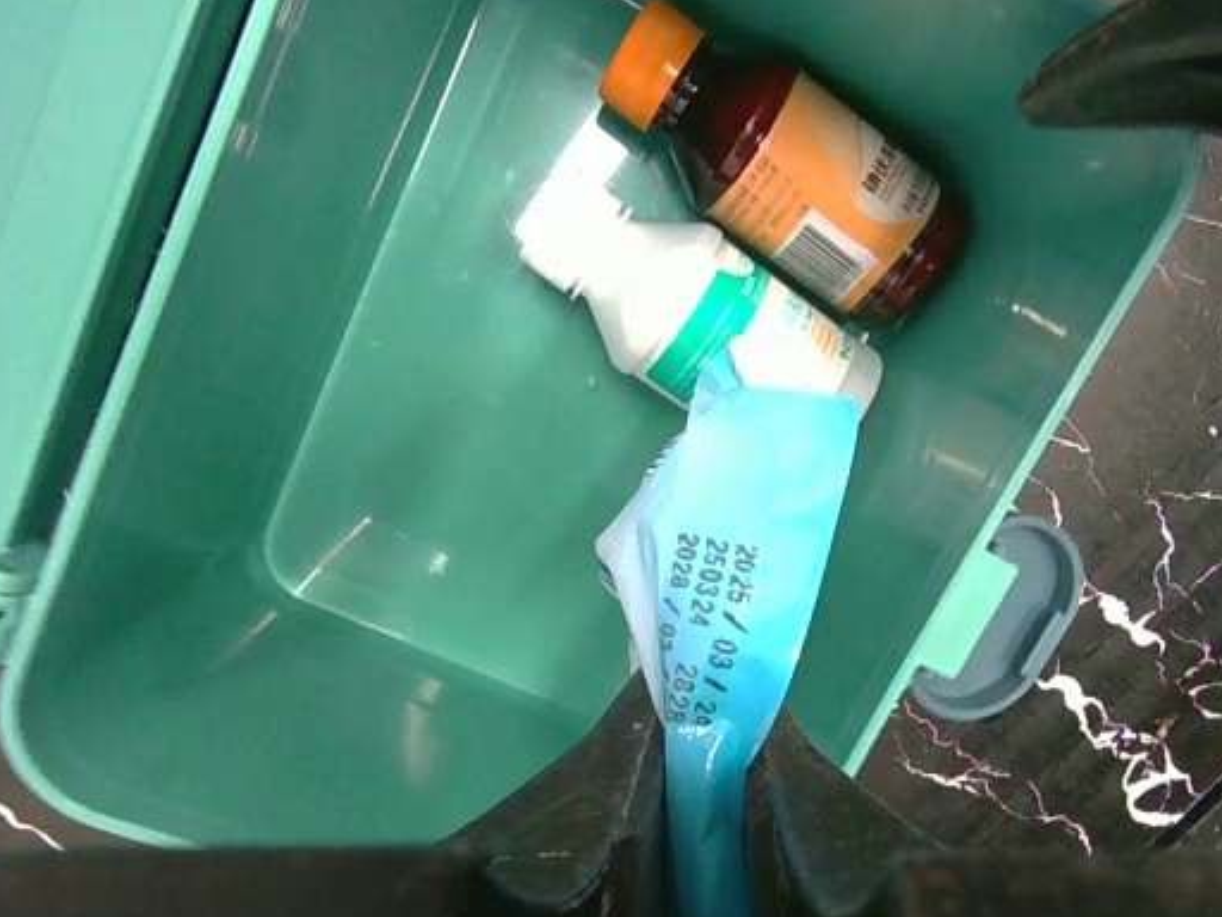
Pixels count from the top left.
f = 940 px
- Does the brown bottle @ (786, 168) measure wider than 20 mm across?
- Yes
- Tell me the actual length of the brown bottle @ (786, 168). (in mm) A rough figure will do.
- Approx. 100 mm
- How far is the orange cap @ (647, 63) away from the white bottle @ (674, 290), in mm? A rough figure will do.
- Approx. 55 mm
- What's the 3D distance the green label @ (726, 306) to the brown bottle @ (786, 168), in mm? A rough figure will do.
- Approx. 37 mm
